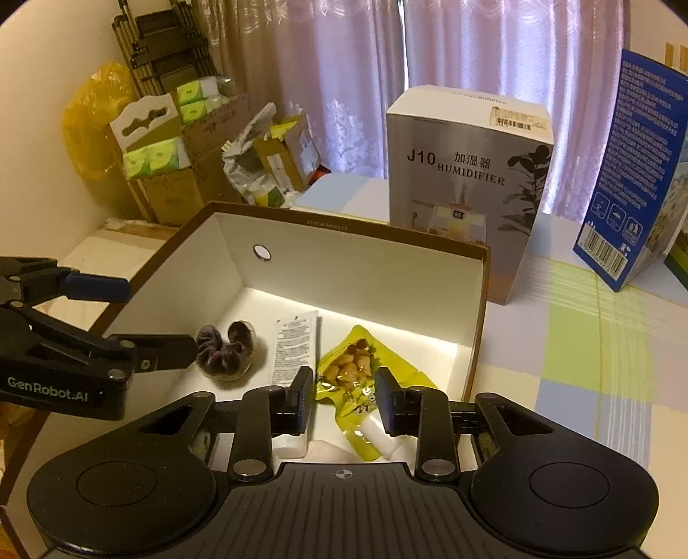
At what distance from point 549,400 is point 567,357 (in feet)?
0.179

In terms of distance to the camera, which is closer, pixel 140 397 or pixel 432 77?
pixel 140 397

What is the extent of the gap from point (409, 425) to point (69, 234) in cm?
157.0

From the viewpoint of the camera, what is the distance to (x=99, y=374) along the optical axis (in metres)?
0.089

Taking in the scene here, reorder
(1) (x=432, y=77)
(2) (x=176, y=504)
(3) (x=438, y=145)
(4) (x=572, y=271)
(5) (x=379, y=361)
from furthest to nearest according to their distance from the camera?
(1) (x=432, y=77) > (4) (x=572, y=271) > (5) (x=379, y=361) > (3) (x=438, y=145) > (2) (x=176, y=504)

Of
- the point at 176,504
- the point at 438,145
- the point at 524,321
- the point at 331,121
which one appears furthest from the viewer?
the point at 331,121

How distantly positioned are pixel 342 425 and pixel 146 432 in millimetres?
189

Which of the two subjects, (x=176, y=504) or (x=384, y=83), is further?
(x=384, y=83)

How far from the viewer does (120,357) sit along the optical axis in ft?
0.344

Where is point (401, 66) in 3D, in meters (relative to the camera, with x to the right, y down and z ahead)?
(0.218, -0.864, 0.964)

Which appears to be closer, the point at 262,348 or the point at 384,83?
the point at 262,348

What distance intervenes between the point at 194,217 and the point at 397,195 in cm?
18.1

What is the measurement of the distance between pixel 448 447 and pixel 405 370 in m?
0.182

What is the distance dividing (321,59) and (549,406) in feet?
4.632

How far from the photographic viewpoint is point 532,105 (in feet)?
0.713

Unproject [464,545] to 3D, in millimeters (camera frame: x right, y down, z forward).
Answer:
(19, 39, 37)

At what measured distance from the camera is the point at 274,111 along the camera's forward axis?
2.913 ft

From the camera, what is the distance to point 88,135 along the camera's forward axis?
2.641 feet

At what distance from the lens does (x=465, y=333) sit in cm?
25.6

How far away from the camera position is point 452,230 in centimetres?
27.0

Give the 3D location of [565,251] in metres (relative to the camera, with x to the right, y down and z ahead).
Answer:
(0.290, -0.060, 0.347)

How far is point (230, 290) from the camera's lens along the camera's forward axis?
33.1 cm

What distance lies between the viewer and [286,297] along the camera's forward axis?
13.11 inches
